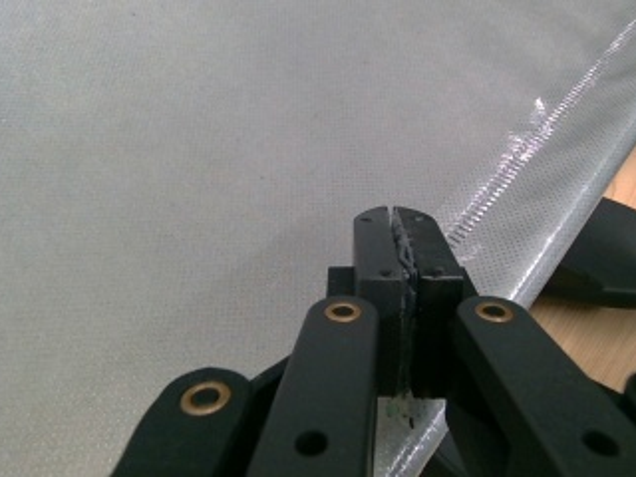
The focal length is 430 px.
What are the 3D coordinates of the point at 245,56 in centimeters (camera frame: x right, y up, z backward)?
(-2.8, 7.0, -16.8)

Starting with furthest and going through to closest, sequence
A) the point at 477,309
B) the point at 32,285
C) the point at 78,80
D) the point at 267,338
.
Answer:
1. the point at 78,80
2. the point at 32,285
3. the point at 267,338
4. the point at 477,309

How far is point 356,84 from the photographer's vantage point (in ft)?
0.541

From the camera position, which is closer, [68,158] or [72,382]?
[72,382]

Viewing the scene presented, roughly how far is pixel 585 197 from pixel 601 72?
0.066 meters

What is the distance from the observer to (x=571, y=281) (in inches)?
10.64

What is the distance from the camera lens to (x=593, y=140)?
0.132 m

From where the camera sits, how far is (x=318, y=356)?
0.210 feet

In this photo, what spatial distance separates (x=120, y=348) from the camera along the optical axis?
0.407 ft

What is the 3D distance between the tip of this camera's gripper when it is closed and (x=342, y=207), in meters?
0.036

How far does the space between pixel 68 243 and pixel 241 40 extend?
9.8cm

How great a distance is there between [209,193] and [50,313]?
0.057 meters

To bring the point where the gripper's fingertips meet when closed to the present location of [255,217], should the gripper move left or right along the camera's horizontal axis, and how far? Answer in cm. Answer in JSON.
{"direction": "left", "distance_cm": 3.8}

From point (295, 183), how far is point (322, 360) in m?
0.092

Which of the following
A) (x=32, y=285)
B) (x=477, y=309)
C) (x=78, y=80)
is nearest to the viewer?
(x=477, y=309)

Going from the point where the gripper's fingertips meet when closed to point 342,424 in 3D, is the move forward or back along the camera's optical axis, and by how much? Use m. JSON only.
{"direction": "back", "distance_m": 0.058}

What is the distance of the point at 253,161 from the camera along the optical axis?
151mm

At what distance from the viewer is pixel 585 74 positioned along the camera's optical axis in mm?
154

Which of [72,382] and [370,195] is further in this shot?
[370,195]

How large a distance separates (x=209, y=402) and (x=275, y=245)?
0.256 feet

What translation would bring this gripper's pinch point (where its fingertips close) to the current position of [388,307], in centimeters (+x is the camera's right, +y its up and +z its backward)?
(-0.5, -1.1, 3.1)

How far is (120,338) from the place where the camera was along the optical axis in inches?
4.93

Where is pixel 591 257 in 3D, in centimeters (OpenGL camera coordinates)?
(18.9, -1.3, -28.5)

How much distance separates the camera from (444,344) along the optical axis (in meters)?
0.081

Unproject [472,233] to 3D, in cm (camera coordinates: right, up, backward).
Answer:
(4.4, 0.1, -11.9)

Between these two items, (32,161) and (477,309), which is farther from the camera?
(32,161)
